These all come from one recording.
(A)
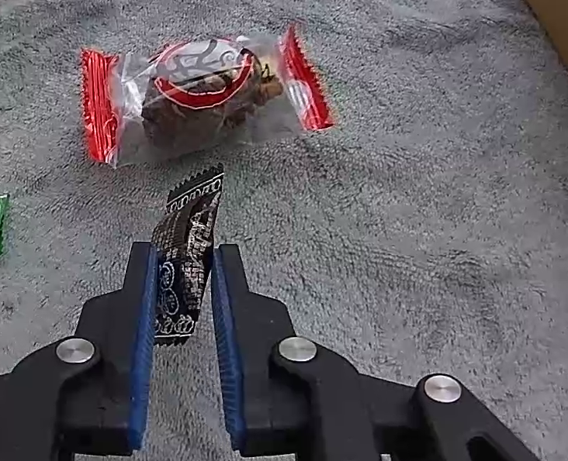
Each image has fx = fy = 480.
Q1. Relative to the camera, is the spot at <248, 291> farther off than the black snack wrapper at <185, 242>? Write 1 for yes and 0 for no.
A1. 0

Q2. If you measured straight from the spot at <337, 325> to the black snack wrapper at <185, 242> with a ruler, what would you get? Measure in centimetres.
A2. 5.6 centimeters

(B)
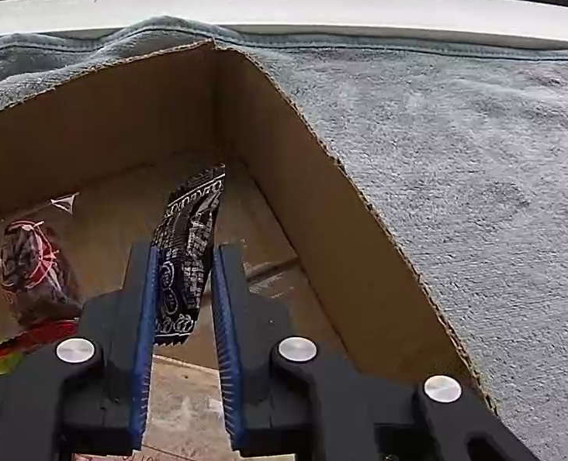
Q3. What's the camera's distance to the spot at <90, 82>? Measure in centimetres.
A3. Approximately 18.5 centimeters.

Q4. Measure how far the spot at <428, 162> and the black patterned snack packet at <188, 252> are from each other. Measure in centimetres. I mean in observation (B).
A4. 17.0 centimeters

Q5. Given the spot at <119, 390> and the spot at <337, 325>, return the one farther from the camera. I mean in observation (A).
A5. The spot at <337, 325>, it's more distant.

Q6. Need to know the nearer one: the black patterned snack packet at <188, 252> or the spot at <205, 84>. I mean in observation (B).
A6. The black patterned snack packet at <188, 252> is in front.

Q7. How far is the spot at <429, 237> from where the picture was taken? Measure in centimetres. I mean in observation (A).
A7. That's 15.9 centimeters.

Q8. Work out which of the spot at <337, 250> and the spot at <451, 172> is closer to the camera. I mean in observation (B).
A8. The spot at <337, 250> is the nearer one.

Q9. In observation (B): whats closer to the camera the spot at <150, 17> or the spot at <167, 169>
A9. Looks like the spot at <167, 169>.

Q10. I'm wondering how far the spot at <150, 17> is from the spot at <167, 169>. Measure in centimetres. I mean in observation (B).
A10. Estimated: 11.7 centimeters.

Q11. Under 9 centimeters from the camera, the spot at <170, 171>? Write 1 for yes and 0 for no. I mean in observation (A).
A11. 0

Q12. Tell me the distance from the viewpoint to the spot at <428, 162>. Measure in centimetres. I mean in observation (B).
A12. Estimated at 25.2 centimeters.

